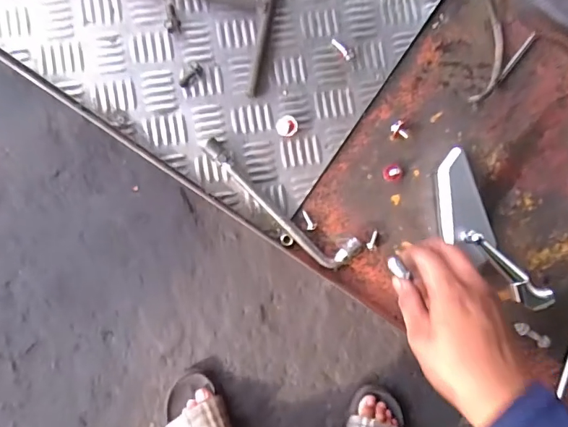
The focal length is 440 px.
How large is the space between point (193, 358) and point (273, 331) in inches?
6.31

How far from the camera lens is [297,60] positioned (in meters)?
0.45

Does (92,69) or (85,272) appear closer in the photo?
(92,69)

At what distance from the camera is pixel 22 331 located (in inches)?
31.79

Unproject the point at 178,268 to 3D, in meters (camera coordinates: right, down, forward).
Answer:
(-0.204, 0.106, 0.846)

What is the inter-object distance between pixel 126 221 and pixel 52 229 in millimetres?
135

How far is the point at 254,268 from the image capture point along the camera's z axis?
86.5 centimetres

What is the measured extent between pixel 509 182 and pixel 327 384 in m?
0.56

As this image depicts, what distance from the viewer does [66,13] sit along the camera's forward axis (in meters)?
0.42

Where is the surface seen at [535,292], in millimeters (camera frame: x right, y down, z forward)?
(246, 77, 431)

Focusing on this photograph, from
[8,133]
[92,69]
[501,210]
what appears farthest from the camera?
[8,133]

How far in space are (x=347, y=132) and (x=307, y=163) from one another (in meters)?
0.05

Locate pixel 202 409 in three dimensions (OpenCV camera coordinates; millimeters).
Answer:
(-146, 350, 787)

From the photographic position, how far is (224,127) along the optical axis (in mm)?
438

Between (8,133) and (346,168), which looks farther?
(8,133)

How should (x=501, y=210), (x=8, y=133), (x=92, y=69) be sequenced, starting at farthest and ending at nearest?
(x=8, y=133) → (x=501, y=210) → (x=92, y=69)

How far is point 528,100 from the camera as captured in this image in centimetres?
47.2

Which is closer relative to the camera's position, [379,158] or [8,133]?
[379,158]

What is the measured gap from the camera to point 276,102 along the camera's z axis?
0.44 metres

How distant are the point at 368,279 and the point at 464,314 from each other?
141 mm

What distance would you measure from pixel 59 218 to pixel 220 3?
56.4 cm

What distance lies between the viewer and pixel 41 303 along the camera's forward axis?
811 millimetres

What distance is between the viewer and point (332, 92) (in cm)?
45.0
